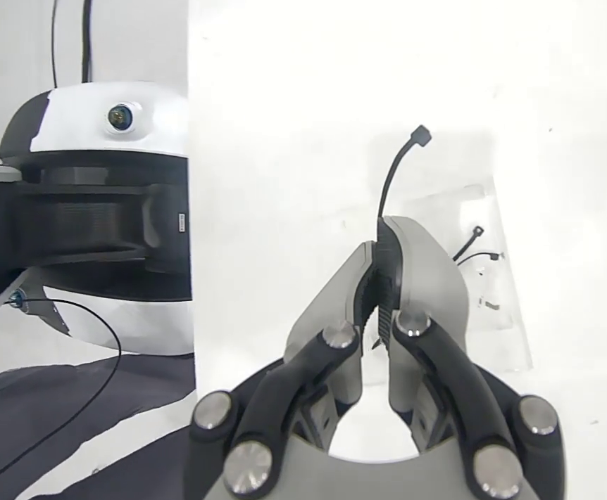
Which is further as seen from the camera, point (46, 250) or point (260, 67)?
point (46, 250)

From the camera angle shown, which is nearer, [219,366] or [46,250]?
[219,366]

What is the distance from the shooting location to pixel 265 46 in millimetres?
211

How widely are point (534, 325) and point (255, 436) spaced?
0.17 m

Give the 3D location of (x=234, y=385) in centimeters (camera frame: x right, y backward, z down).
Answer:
(-4.9, -27.0, 10.2)

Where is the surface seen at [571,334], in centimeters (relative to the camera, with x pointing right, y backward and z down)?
(14.7, -16.2, 4.7)

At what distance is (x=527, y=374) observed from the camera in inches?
6.91

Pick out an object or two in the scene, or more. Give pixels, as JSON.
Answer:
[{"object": "clear plastic bag", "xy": [497, 306]}]

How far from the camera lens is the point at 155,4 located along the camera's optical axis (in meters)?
1.16

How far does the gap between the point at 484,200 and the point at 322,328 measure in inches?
5.17

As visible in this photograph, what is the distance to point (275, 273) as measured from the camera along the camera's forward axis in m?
0.24

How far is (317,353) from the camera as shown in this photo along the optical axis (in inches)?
3.30

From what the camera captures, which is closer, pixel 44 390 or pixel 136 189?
pixel 44 390

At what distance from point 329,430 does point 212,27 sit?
0.24m

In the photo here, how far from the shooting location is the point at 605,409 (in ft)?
0.53

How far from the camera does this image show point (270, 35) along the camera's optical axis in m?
0.21

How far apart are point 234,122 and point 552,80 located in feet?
0.61

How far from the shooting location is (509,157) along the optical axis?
0.16 meters
